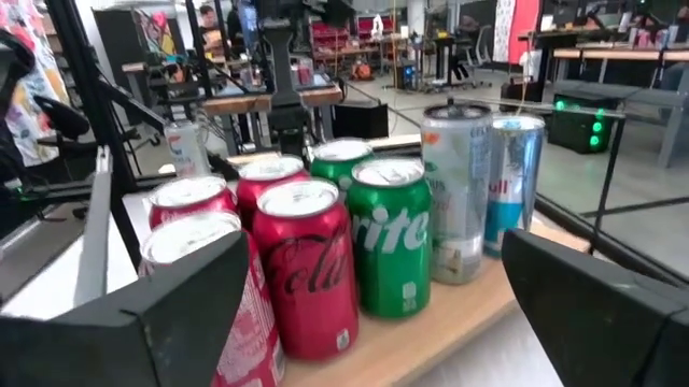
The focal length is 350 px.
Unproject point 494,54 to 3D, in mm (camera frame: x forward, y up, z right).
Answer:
(4829, 1941, 2088)

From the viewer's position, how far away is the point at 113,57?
424.4cm

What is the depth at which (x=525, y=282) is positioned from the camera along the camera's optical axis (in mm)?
95

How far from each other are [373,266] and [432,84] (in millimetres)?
5305

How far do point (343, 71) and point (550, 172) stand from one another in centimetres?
327.1

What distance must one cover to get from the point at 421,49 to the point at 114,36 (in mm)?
3950

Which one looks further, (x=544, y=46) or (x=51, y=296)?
(x=544, y=46)

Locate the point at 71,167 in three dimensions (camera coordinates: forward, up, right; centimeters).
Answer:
(276.0, 21.1, -217.9)

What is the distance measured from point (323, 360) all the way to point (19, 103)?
3.448 meters

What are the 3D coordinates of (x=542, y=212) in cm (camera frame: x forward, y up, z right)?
(52.8, -2.9, 30.0)

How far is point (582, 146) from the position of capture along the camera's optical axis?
10.667 feet

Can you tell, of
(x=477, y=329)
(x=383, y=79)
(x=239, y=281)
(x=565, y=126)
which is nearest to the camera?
(x=239, y=281)

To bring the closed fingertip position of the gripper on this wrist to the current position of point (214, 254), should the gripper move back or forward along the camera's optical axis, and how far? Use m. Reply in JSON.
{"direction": "back", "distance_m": 0.022}

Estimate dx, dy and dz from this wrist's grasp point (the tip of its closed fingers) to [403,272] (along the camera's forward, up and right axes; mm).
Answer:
(162, -43, 35)

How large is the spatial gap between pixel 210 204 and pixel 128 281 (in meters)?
0.272

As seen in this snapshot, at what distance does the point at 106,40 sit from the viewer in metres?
4.152

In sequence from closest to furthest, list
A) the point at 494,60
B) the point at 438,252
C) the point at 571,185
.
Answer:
the point at 438,252
the point at 571,185
the point at 494,60

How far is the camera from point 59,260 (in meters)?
0.492

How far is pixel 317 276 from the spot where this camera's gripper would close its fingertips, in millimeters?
127

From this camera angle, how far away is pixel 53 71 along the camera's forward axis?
127.52 inches

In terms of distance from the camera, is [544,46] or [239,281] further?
[544,46]

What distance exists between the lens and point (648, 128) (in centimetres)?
376.6

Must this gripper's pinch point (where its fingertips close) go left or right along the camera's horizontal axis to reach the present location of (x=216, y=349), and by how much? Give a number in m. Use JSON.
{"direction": "left", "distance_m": 0.043}

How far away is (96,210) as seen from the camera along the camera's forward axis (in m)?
0.216

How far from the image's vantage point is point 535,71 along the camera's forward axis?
13.123 feet

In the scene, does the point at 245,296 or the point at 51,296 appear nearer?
the point at 245,296

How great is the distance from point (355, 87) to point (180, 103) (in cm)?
345.9
